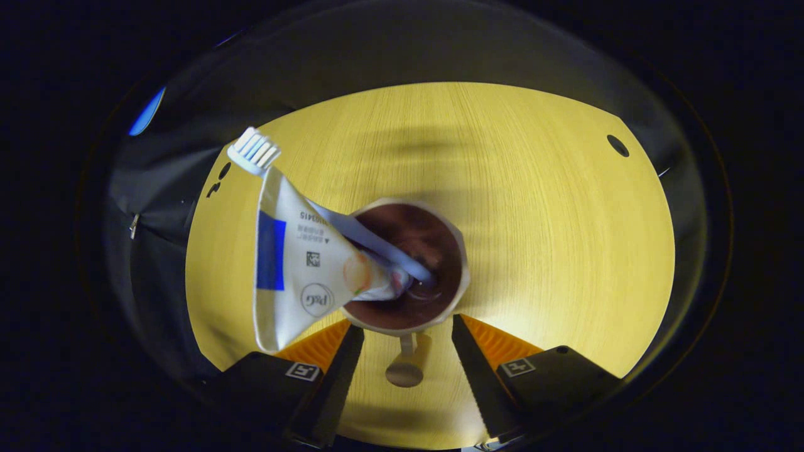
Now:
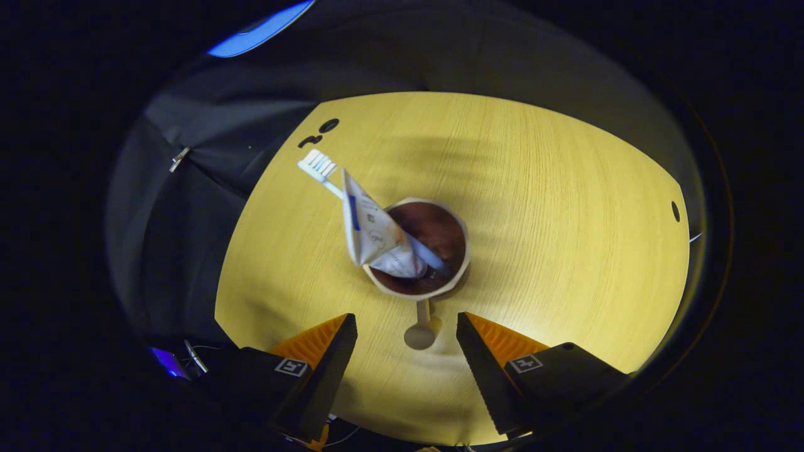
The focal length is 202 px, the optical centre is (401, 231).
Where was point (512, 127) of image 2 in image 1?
[363, 116]
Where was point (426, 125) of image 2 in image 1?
[284, 146]
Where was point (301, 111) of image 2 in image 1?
[211, 157]
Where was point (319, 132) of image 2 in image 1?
[218, 179]
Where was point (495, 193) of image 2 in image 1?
[332, 200]
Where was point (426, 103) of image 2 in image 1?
[289, 122]
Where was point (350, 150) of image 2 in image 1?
[234, 190]
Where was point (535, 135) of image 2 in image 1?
[390, 114]
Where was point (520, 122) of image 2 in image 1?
[374, 107]
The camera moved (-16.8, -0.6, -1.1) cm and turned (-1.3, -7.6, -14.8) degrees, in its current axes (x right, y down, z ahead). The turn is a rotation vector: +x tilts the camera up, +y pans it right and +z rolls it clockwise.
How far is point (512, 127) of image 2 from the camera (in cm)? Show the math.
Match in image 1: (363, 116)
Lens distortion: too large to triangulate
Depth by eye ~ 27.6 cm
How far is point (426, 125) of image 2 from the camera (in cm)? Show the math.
Match in image 1: (284, 146)
Lens distortion: too large to triangulate
Depth by eye ~ 32.2 cm
